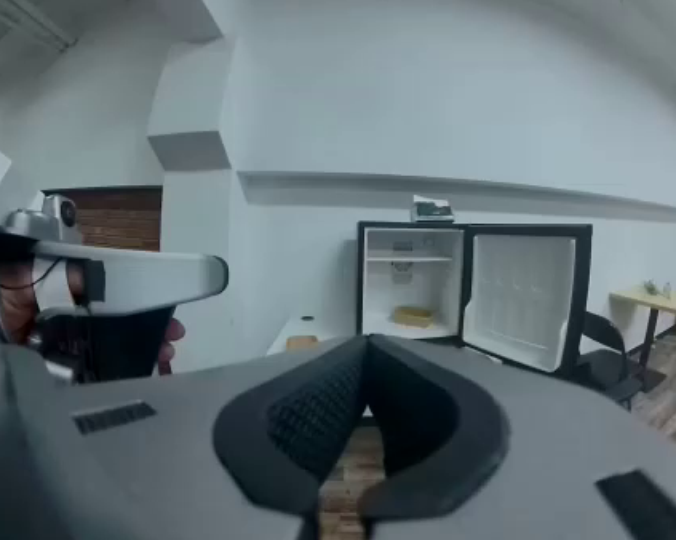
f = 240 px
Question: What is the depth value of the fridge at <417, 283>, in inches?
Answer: 42.4 inches

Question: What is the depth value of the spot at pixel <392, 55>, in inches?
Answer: 36.3 inches

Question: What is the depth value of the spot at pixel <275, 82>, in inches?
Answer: 38.5 inches

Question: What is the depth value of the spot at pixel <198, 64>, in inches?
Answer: 32.1 inches

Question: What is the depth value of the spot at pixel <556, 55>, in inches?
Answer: 32.3 inches

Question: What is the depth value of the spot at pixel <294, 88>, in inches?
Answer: 38.6 inches

